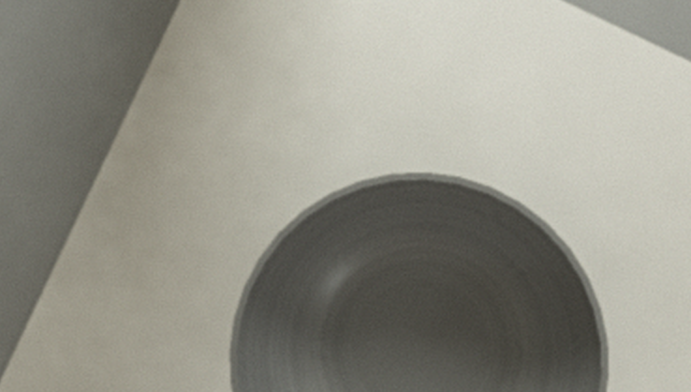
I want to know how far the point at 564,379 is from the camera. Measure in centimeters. 29.6 centimeters
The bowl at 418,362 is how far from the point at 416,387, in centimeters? 1.2 centimeters
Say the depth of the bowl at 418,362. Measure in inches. 12.9 inches
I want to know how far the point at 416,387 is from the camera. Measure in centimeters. 32.6 centimeters
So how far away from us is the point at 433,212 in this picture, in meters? 0.312 meters
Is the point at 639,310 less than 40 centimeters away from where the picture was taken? yes
